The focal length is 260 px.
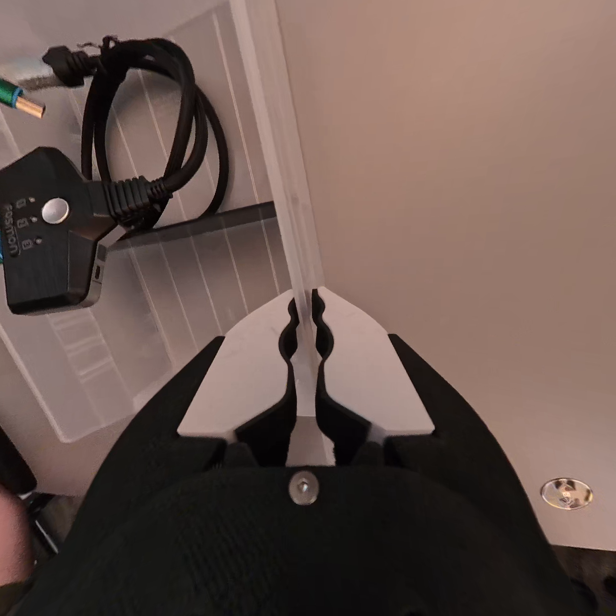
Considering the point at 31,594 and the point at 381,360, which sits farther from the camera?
the point at 381,360

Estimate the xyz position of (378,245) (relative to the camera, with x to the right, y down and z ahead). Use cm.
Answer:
(5.2, -4.6, 19.1)

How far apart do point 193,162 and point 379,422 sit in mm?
167

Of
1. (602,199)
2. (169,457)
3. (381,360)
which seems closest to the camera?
(169,457)

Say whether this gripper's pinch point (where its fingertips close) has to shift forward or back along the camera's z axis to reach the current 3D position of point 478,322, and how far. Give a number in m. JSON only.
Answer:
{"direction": "forward", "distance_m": 0.046}

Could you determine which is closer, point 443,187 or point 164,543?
point 164,543

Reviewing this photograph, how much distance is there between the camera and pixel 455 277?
0.185 meters

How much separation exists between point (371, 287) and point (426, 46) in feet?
0.481

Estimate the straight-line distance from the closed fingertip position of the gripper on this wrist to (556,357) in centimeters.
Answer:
19.0

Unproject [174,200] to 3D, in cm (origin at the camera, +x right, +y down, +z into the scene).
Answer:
(-11.2, -9.0, 21.7)

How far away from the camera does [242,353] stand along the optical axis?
88mm

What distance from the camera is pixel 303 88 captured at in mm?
171

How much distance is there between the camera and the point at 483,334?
193 millimetres

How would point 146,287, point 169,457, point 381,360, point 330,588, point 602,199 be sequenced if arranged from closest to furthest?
point 330,588
point 169,457
point 381,360
point 602,199
point 146,287

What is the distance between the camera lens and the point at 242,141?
0.624ft

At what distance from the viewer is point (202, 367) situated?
0.082m

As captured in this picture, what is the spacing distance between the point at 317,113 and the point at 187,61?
8.1cm

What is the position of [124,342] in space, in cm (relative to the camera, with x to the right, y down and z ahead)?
(-16.2, 3.1, 22.8)

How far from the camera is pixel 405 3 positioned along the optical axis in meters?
0.146

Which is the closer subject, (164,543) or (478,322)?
(164,543)

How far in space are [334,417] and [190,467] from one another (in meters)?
0.036

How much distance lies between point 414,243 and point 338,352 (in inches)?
5.20

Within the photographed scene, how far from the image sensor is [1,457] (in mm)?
429

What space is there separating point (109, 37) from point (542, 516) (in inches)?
19.93

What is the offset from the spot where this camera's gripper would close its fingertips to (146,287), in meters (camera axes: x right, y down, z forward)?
(-0.156, -0.013, 0.106)

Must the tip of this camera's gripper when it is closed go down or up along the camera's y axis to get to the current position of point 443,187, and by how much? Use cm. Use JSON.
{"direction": "up", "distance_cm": 7.2}

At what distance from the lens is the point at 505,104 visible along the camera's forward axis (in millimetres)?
149
